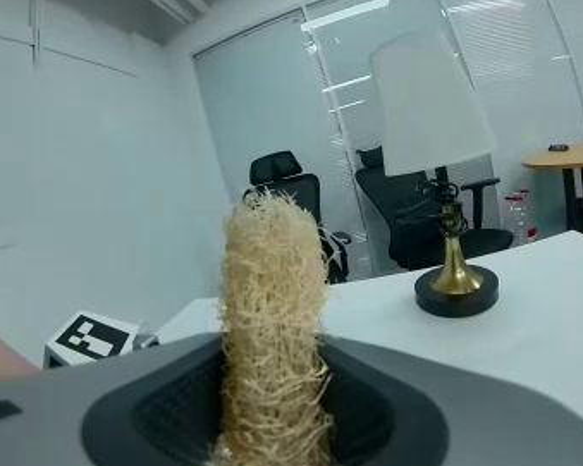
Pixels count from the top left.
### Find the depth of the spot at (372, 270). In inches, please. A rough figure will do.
86 inches

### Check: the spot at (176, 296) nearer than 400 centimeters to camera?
Yes

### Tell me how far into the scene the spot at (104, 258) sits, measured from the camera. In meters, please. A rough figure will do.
1.29 meters

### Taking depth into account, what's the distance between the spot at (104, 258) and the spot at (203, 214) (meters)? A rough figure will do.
1.06 meters

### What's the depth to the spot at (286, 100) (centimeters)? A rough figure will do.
198 centimeters

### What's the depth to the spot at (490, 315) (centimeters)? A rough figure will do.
31 centimeters

